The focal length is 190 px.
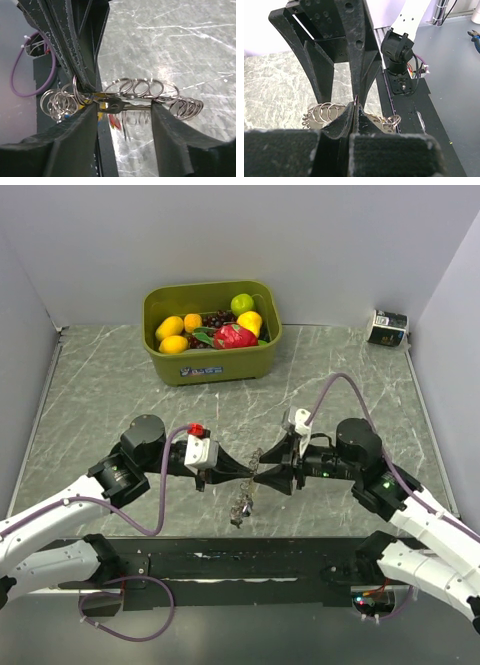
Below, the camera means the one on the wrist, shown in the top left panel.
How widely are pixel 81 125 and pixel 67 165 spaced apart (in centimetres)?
2.4

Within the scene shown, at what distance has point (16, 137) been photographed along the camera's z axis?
0.426 meters

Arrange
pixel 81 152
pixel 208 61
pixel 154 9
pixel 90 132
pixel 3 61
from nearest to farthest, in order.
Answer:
pixel 81 152, pixel 90 132, pixel 208 61, pixel 154 9, pixel 3 61

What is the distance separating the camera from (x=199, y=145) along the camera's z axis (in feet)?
0.205

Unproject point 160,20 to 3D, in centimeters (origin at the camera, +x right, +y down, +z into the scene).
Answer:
(11.0, -17.6, 47.7)

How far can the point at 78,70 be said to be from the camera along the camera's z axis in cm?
12.4

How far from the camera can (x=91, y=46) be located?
142 millimetres

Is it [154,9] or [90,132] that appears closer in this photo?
[90,132]

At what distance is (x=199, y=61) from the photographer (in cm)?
40.5

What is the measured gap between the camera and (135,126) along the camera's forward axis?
0.379m

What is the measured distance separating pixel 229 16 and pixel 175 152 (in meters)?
0.484

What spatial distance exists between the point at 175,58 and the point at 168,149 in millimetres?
365

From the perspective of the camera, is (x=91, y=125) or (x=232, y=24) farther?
(x=232, y=24)

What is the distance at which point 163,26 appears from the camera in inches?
18.38

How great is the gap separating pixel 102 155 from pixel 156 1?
1.355 ft

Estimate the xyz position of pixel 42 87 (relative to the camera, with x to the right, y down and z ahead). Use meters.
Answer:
(-0.176, -0.003, 0.454)

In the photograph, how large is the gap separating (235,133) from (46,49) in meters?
0.478

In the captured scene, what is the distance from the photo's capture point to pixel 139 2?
20.43 inches

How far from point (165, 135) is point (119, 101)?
0.221 feet

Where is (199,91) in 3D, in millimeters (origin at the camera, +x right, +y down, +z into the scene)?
(166, 7, 378)

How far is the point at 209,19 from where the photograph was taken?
1.457ft

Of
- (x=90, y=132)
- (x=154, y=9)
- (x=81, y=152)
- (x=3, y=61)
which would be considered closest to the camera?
(x=81, y=152)
